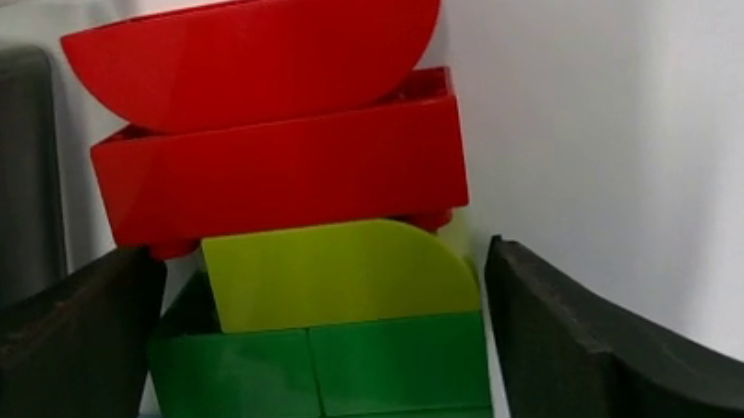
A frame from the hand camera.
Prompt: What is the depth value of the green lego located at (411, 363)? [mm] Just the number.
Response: 128

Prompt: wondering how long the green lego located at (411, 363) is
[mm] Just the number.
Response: 30

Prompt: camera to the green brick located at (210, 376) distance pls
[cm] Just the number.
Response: 13.2

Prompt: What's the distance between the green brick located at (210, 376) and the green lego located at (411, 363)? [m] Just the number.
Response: 0.037

